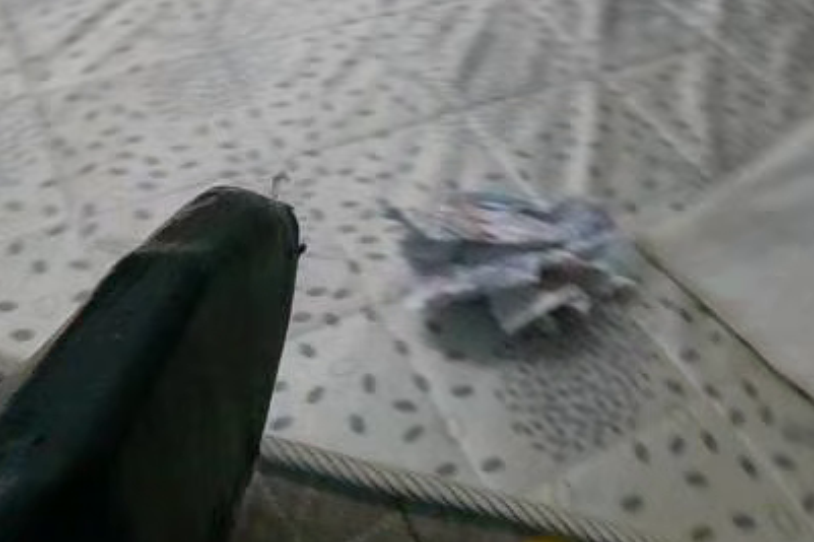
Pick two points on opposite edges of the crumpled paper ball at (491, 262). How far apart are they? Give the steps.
Actual span: about 9.4 cm
Opposite edges: (412, 279), (621, 235)
Apparent span = sqrt((621 - 412)^2 + (279 - 235)^2) = 214 px
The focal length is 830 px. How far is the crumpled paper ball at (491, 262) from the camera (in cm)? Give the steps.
Distance from the camera = focal length * actual span / apparent span = 830 * 9.4 / 214 = 36.5 cm
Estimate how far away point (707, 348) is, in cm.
35.3
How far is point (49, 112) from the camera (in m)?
0.412
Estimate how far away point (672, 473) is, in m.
0.310
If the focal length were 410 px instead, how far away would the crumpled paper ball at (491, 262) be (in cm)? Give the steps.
Distance from the camera = focal length * actual span / apparent span = 410 * 9.4 / 214 = 18.0 cm
